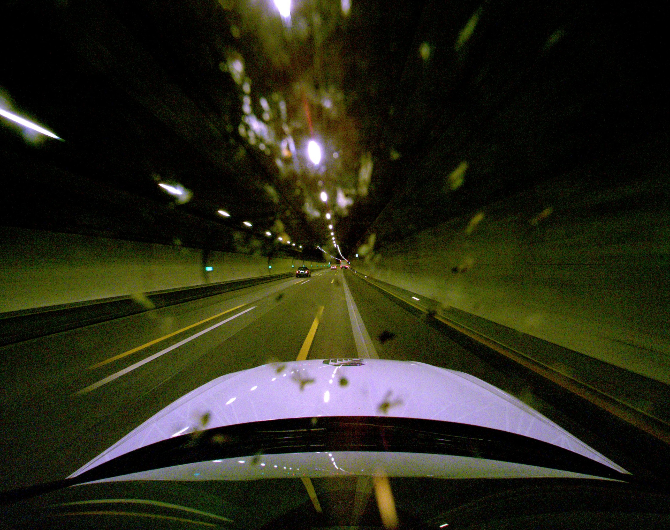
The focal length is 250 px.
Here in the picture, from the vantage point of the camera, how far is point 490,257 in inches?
265

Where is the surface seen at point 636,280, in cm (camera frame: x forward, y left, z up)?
(341, -403, -23)

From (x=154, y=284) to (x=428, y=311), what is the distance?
1637 centimetres

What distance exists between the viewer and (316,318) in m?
7.31

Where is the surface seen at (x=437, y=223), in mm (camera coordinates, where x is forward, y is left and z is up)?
(9763, -3815, 1526)

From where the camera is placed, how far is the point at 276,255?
44724mm

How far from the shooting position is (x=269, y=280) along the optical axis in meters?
24.5

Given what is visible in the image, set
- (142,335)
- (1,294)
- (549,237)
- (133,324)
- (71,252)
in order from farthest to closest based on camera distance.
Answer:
1. (71,252)
2. (1,294)
3. (133,324)
4. (142,335)
5. (549,237)

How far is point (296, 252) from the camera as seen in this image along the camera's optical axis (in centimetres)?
5970

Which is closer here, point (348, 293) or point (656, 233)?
point (656, 233)

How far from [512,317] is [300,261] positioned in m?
71.3

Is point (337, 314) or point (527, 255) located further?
point (337, 314)

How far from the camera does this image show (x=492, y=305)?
632 cm

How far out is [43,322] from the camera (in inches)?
227

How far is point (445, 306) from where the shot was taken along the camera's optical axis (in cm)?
845

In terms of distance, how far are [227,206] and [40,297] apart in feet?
27.9

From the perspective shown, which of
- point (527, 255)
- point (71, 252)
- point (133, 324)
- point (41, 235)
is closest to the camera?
point (527, 255)

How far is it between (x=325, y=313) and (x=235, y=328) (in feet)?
9.48

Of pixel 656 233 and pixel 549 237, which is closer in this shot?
pixel 656 233

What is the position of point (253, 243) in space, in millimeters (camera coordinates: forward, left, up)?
(31479, 10769, 2490)

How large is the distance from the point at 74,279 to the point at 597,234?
17.4m

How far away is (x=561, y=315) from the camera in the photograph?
14.5 ft

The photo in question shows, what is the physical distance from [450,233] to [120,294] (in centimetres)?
1624
